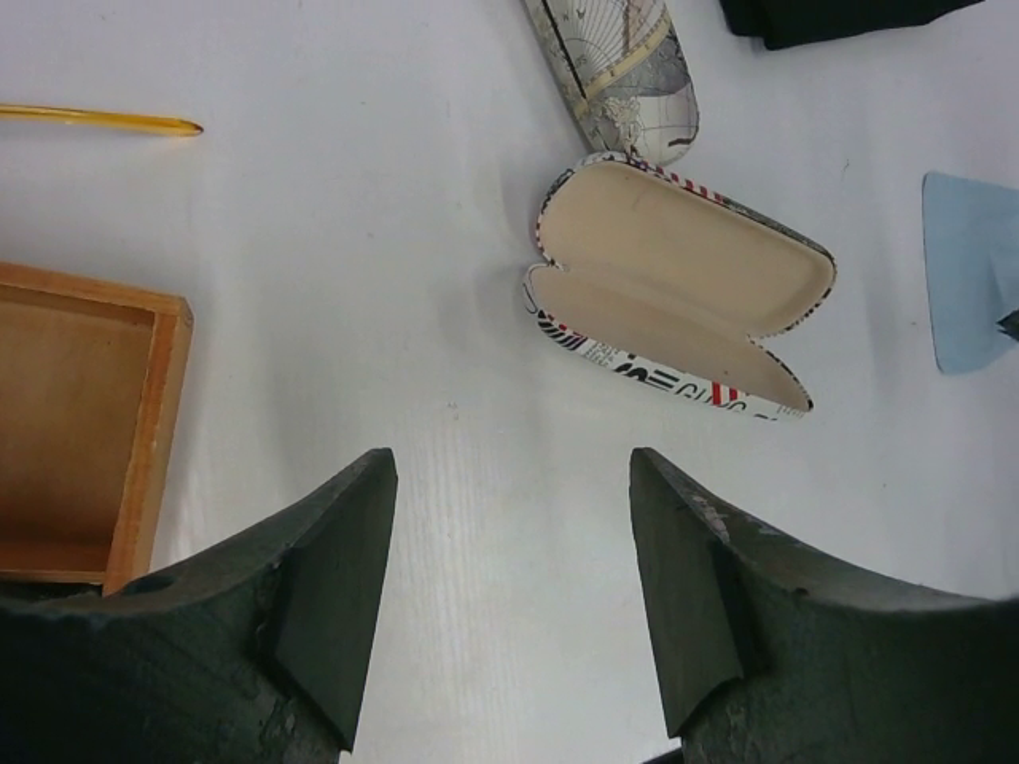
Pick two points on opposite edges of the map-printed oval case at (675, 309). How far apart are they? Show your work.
Real size: about 9.2 cm
Edge pixels: (645, 382), (723, 196)
Apparent size = sqrt((723 - 645)^2 + (382 - 196)^2) = 202 px
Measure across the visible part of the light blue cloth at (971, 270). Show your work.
Real size: about 13.4 cm
Edge pixels: (971, 182), (971, 370)
Apparent size = 370 - 182 = 188 px
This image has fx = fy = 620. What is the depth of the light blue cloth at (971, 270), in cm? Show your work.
Distance from the camera = focal length * real size / apparent size = 620 * 13.4 / 188 = 44.2 cm
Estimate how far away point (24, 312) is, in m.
0.213
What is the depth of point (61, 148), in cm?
22.2
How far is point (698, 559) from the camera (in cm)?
9.2
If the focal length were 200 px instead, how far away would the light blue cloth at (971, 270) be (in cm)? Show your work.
Distance from the camera = focal length * real size / apparent size = 200 * 13.4 / 188 = 14.3 cm
